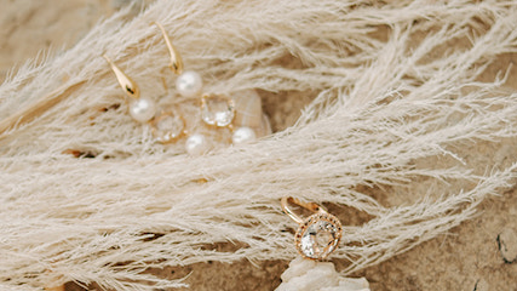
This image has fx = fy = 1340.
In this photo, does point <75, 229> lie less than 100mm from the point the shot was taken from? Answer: Nope.
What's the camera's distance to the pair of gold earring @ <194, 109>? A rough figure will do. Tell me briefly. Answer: The pair of gold earring @ <194, 109> has a depth from the camera of 321mm.
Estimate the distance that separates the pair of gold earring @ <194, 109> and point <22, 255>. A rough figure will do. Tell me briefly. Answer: The pair of gold earring @ <194, 109> and point <22, 255> are 61mm apart.
